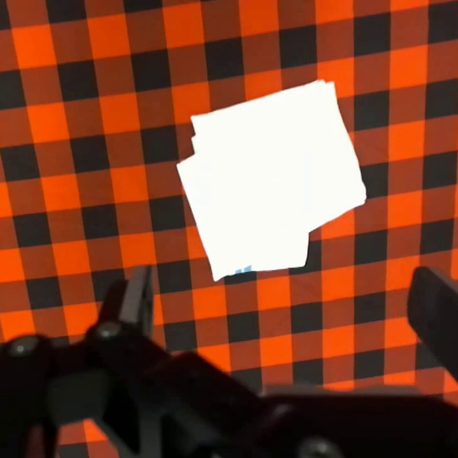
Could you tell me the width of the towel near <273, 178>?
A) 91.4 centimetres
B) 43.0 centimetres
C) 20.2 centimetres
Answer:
C) 20.2 centimetres
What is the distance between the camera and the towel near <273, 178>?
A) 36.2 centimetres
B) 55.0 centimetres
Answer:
B) 55.0 centimetres
